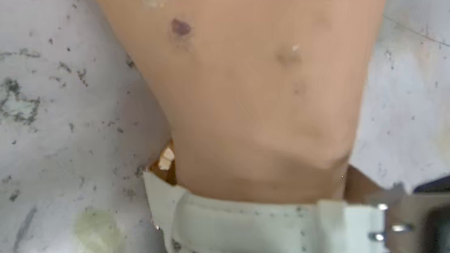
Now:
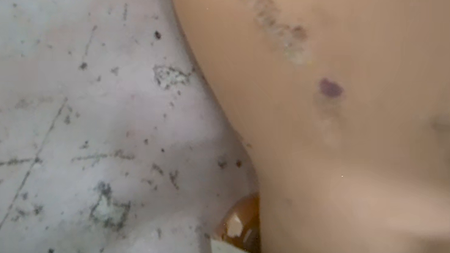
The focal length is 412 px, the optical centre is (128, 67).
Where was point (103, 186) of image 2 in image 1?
[10, 83]
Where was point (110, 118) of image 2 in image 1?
[11, 18]
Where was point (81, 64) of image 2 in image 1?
out of view
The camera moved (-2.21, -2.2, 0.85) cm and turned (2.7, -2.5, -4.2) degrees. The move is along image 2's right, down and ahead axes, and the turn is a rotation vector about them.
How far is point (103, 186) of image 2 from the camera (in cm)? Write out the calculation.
Match in image 1: (10, 83)
Lens distortion: small, but non-square pixels can throw off triangulation
Depth by eye: about 10.9 cm
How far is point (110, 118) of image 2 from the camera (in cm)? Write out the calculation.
Match in image 1: (11, 18)
Lens distortion: small
Corrected for the turn = (11, 18) rotated by (-2.7, 2.5, 4.2) degrees = (34, 30)
Shift in y = 30 - 118 = -88 px
Pixels from centre = 30 - 67 = -37 px
Depth = (focal length * move down - pixels from centre * move ahead) / shift = (412 * (-2.2) - (-37) * 0.85) / (-88) = (-906.4 - (-31.45)) / (-88) = -874.95 / (-88) = 9.9 cm
